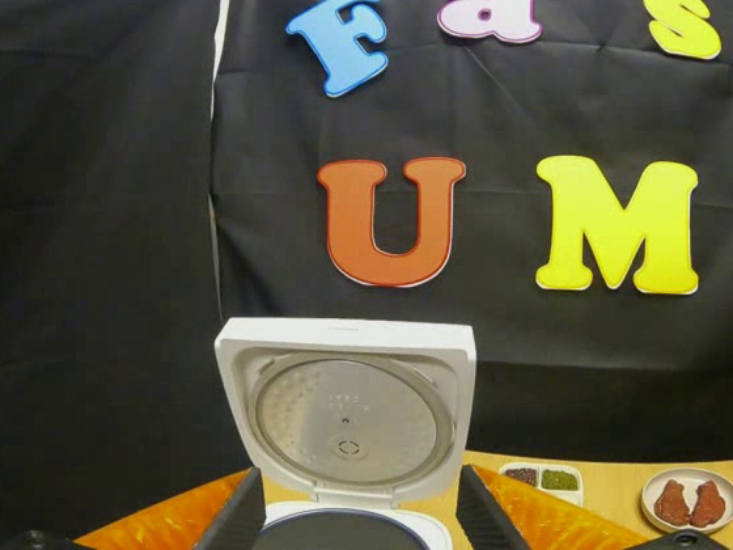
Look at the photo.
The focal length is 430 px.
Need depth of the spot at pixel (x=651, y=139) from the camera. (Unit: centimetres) 63.2
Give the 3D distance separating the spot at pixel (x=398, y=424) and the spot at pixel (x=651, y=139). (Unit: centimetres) 74.8
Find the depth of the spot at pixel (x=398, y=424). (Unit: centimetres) 34.1
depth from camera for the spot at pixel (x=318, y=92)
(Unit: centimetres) 87.7
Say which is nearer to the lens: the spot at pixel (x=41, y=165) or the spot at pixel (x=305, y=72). spot at pixel (x=41, y=165)
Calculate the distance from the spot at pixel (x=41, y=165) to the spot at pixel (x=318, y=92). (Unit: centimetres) 62.6
